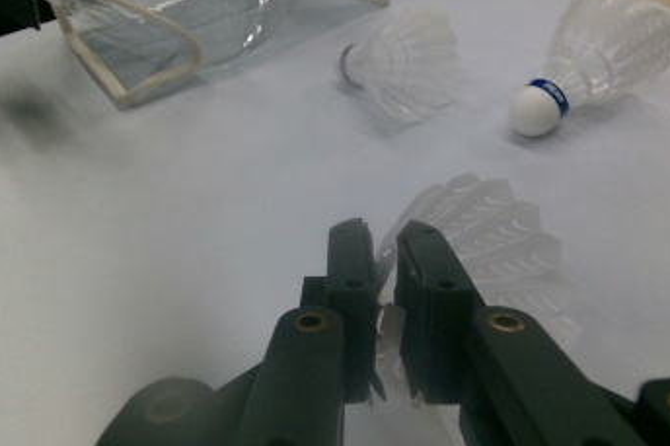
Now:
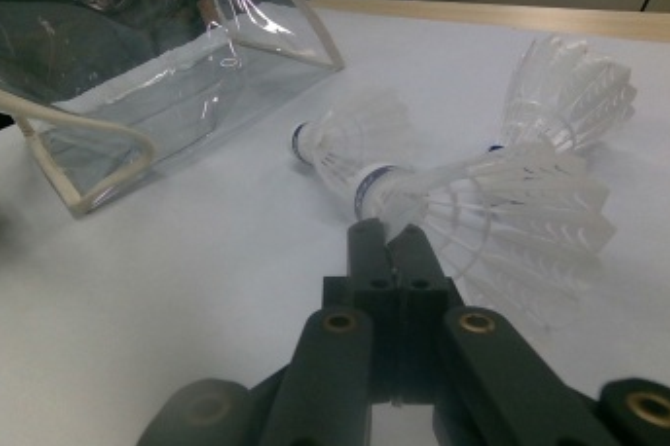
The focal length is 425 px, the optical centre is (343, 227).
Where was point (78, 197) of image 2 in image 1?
[123, 91]
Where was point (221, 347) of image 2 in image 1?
[263, 225]
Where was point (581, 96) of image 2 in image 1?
[626, 40]
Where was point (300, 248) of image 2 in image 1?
[340, 154]
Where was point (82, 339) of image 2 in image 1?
[131, 209]
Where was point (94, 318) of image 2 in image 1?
[142, 193]
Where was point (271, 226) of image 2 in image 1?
[312, 134]
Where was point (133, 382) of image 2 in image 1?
[181, 246]
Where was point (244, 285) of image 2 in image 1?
[286, 179]
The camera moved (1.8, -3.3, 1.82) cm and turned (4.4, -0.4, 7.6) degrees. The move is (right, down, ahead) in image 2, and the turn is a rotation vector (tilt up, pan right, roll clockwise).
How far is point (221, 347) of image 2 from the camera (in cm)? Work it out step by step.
Match in image 1: (263, 225)
Lens distortion: small
With the camera's turn undone = (263, 225) rotated by (-4.4, 0.4, -7.6) degrees = (268, 268)
Shift in y = 268 − 347 = -79 px
Pixels from centre = 268 − 227 = 41 px
Depth = (focal length × move down − pixels from centre × move ahead) ÷ shift = (425 × (-3.3) − 41 × 1.82) ÷ (-79) = (-1402.5 − 74.62) ÷ (-79) = -1477.12 ÷ (-79) = 18.7 cm
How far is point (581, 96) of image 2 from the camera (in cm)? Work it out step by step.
Match in image 1: (626, 40)
Lens distortion: small
With the camera's turn undone = (626, 40) rotated by (-4.4, 0.4, -7.6) degrees = (596, 43)
Shift in y = 43 − 96 = -53 px
Pixels from centre = 43 − 227 = -184 px
Depth = (focal length × move down − pixels from centre × move ahead) ÷ shift = (425 × (-3.3) − (-184) × 1.82) ÷ (-53) = (-1402.5 − (-334.88)) ÷ (-53) = -1067.62 ÷ (-53) = 20.1 cm
